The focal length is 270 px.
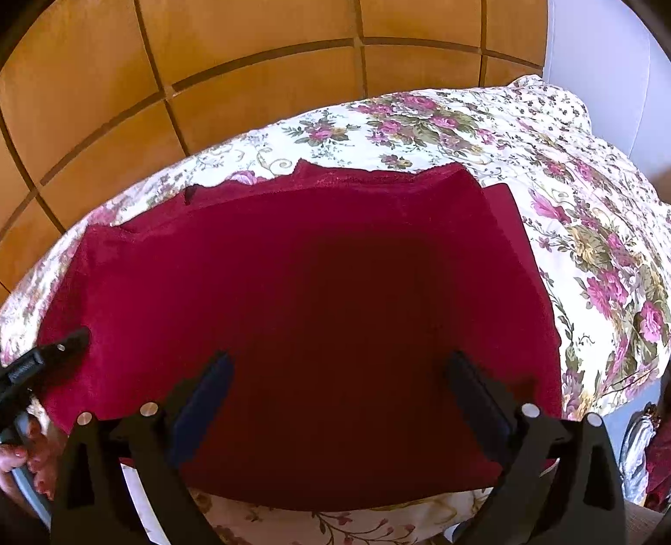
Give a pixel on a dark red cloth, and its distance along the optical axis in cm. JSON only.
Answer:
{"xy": [320, 294], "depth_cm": 15.5}

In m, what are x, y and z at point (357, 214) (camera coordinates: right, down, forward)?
(0.016, -0.041, 0.187)

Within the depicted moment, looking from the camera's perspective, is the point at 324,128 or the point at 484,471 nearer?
the point at 484,471

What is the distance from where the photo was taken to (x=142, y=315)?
16.3 centimetres

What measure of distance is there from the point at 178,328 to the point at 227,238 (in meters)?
0.074

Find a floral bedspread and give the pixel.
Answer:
[597, 233]

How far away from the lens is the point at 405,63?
46.7cm

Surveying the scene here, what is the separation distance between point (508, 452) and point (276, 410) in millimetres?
111

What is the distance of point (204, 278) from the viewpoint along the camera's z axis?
0.168m

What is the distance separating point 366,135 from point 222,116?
30.7 centimetres

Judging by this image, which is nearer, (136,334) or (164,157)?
(136,334)

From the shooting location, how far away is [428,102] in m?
0.444

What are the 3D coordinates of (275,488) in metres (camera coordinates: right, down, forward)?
(-0.031, 0.109, 0.100)

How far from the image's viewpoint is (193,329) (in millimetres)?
150

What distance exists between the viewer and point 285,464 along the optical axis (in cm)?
10.7

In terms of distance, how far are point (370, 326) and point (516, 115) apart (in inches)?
26.21

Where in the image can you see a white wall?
[606,68]

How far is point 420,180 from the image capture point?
207 millimetres

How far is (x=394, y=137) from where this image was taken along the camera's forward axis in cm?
34.7

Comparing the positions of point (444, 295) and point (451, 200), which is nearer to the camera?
point (444, 295)
